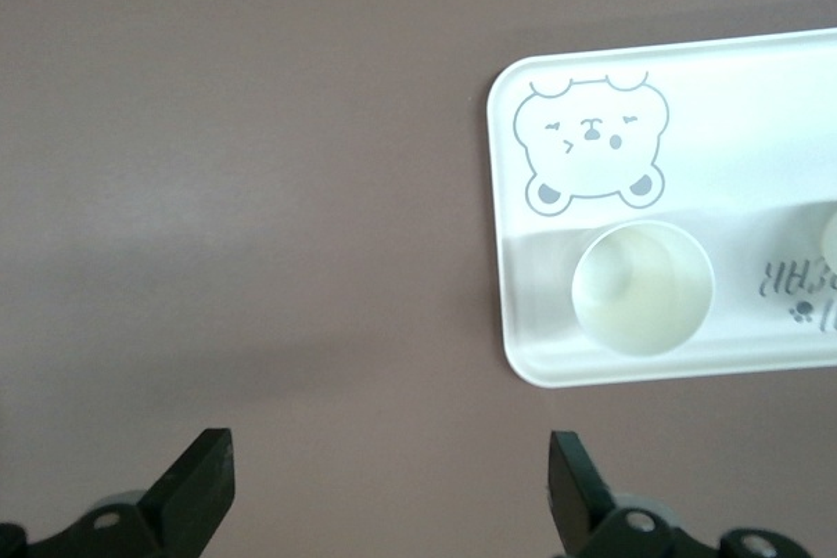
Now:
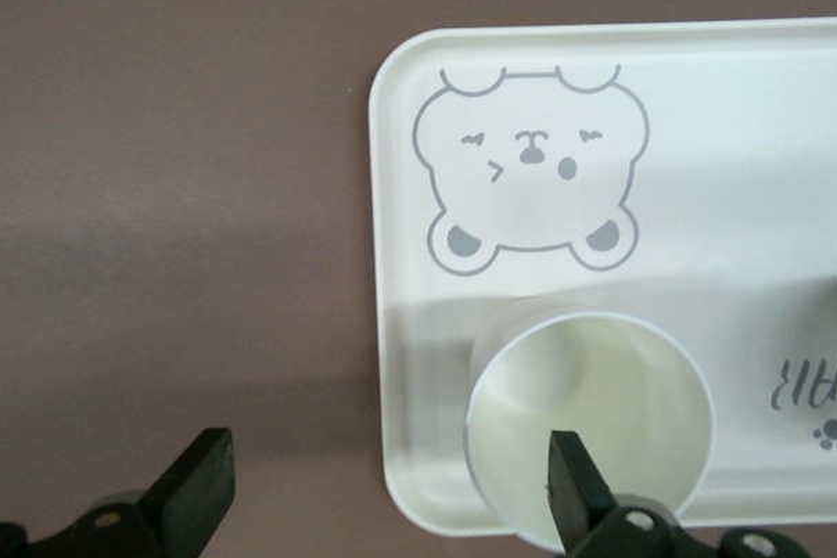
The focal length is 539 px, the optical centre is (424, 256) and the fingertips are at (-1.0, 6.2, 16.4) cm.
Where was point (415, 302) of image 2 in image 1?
[518, 235]
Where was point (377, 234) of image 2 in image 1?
[495, 191]
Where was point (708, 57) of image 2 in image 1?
[707, 62]
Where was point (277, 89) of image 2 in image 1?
[423, 101]
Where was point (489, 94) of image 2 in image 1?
[562, 96]
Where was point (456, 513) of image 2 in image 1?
[551, 373]
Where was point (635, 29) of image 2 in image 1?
[657, 48]
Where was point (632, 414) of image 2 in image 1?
[665, 297]
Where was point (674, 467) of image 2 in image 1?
[689, 316]
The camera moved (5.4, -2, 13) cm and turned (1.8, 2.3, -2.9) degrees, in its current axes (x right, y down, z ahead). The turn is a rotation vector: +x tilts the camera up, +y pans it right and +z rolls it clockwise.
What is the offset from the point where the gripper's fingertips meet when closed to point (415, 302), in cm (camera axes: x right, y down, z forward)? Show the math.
Same point in image 1: (518, 235)
Lens distortion: small
Corrected for the turn = (518, 235) rotated by (-1.8, -2.3, 2.9) degrees = (496, 256)
Parallax in x = 496 - 415 = 81 px
Pixels from centre = 496 - 424 = 72 px
Depth = (focal length * move right - pixels from centre * move ahead) / parallax = (539 * 5.4 - 72 * 13) / 81 = (2910.6 - 936) / 81 = 1974.6 / 81 = 24.4 cm
Right of the camera = (x - centre x) * depth / focal length = (415 - 424) * 24.4 / 539 = -0.4 cm
Down from the camera = (y - centre y) * depth / focal length = (302 - 256) * 24.4 / 539 = 2.1 cm
From the fingertips = (right, down, depth) - fingertips = (-0.4, 2.1, 24.4) - (-1.0, 6.2, 16.4) = (0.6, -4.1, 8.0) cm
Between the fingers? no
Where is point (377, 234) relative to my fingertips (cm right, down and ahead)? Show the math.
Same point in image 1: (495, 191)
Lens distortion: small
Corrected for the turn = (495, 191) rotated by (-1.8, -2.3, 2.9) degrees = (476, 211)
Parallax in x = 476 - 377 = 99 px
Pixels from centre = 476 - 424 = 52 px
Depth = (focal length * move right - pixels from centre * move ahead) / parallax = (539 * 5.4 - 52 * 13) / 99 = (2910.6 - 676) / 99 = 2234.6 / 99 = 22.6 cm
Right of the camera = (x - centre x) * depth / focal length = (377 - 424) * 22.6 / 539 = -2.0 cm
Down from the camera = (y - centre y) * depth / focal length = (234 - 256) * 22.6 / 539 = -0.9 cm
From the fingertips = (right, down, depth) - fingertips = (-2.0, -0.9, 22.6) - (-1.0, 6.2, 16.4) = (-1.0, -7.1, 6.2) cm
Between the fingers? no
